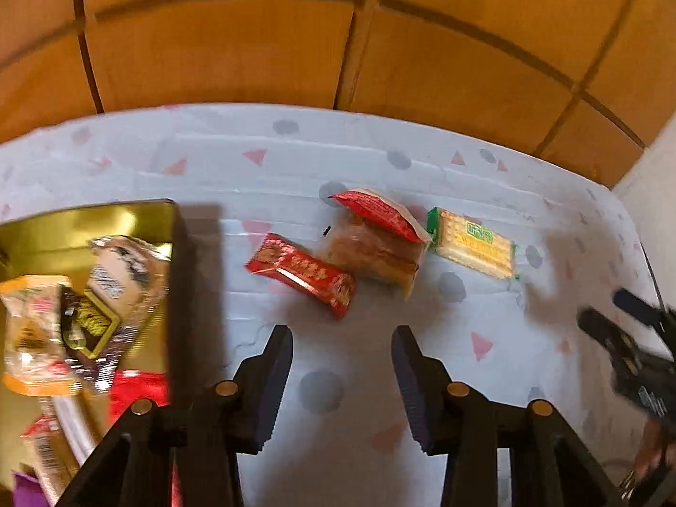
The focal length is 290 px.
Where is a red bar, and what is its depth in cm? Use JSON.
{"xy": [301, 274], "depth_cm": 20.5}
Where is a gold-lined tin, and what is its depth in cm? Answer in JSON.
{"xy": [155, 212], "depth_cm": 17.3}
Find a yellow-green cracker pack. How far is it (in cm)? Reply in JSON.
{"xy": [474, 243], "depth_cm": 25.9}
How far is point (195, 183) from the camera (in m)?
0.25
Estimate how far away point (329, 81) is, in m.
0.34
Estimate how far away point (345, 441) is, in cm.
16.4
